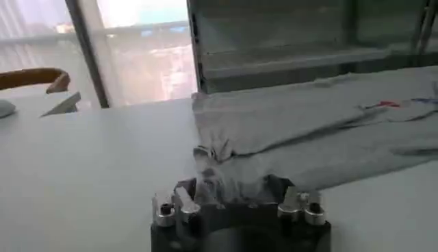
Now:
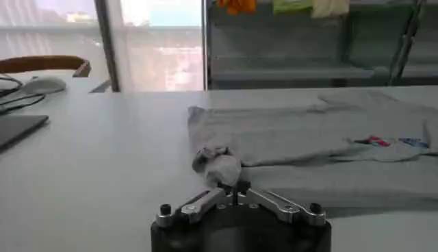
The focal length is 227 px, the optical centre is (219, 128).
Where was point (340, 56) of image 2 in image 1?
[346, 37]
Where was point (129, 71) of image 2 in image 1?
[114, 78]
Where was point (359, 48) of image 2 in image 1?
[369, 25]
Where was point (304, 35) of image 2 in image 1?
[303, 18]
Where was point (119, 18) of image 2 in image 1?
[96, 21]
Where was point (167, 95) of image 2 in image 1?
[144, 109]
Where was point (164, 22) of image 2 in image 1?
[147, 20]
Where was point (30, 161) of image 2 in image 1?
out of view
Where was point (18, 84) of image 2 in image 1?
out of view
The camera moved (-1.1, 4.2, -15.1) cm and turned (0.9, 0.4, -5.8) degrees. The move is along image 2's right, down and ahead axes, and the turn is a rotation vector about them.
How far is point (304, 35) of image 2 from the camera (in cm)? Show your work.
In image 1: (303, 18)
Lens distortion: small
Corrected for the turn = (303, 18) rotated by (-0.9, -0.4, 5.8) degrees = (311, 32)
Parallax in x = 311 - 304 = 7 px, too small to triangulate
Depth: about 147.2 cm
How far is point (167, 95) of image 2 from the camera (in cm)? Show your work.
In image 1: (144, 109)
Lens distortion: small
Corrected for the turn = (144, 109) rotated by (-0.9, -0.4, 5.8) degrees = (144, 105)
Parallax in x = 144 - 167 = -23 px
Pixels from centre = 144 - 219 = -75 px
Depth = (focal length * move right - pixels from centre * move ahead) / parallax = (227 * (-1.1) - (-75) * (-15.1)) / (-23) = (-249.7 - 1132.5) / (-23) = -1382.2 / (-23) = 60.1 cm
